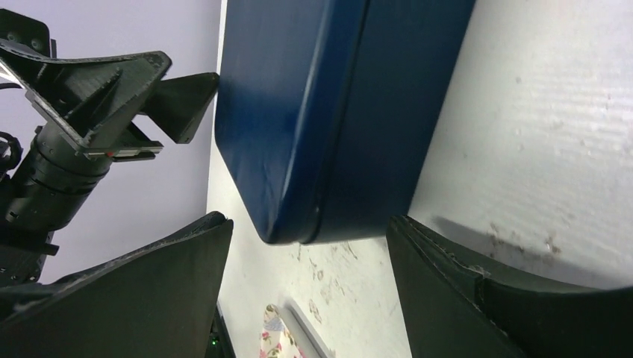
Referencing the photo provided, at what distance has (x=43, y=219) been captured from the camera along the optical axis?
0.281 m

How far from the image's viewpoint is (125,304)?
0.222 feet

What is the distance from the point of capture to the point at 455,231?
5.65 inches

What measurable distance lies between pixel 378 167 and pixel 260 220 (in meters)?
0.061

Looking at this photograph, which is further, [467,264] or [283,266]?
[283,266]

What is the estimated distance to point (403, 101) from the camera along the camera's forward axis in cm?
13.9

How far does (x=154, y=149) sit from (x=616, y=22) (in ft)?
1.044

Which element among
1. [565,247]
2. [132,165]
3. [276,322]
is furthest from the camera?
[132,165]

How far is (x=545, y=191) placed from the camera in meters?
0.112

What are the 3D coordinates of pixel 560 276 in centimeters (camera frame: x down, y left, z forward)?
(3.3, -8.3, 10.7)

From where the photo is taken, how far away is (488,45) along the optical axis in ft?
0.428

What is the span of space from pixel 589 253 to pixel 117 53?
68.2 cm

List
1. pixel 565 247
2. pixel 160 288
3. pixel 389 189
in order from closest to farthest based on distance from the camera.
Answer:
1. pixel 160 288
2. pixel 565 247
3. pixel 389 189

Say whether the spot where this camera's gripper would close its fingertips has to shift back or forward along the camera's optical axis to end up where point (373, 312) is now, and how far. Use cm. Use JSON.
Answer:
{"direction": "forward", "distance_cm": 4.5}

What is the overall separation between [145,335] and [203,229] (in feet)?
0.150

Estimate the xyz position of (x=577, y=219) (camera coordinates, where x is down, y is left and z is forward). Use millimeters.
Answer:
(13, -85, 104)

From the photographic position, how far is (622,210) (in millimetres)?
94

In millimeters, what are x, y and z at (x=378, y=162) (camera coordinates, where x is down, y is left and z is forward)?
(-7, -29, 147)

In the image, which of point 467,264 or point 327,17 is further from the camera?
point 327,17

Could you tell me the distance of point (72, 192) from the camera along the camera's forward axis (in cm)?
27.8

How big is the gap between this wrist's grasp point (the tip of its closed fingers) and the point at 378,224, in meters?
0.038

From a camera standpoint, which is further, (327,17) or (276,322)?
(276,322)

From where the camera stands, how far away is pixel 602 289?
0.320ft

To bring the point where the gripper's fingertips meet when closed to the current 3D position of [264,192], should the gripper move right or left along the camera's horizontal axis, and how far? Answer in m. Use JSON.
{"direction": "left", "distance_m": 0.020}

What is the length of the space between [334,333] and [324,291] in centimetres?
3.0

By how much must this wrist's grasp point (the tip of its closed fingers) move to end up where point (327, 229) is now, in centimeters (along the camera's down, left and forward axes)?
(0.5, -0.9, 0.1)

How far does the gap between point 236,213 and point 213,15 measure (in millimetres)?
394
